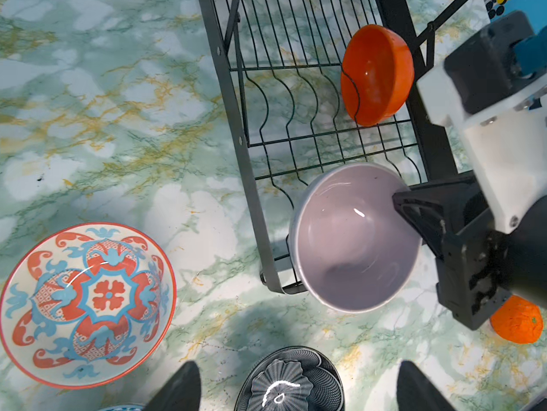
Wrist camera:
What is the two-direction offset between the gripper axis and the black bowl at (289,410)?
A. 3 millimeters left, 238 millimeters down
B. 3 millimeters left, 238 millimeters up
A.
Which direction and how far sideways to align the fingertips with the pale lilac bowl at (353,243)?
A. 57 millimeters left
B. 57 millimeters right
B.
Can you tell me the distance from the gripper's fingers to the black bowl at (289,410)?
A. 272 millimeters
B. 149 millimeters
A.
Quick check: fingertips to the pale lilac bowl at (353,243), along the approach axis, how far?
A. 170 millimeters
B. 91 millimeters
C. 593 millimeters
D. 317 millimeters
A.
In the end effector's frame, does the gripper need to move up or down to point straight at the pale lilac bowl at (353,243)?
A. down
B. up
A.
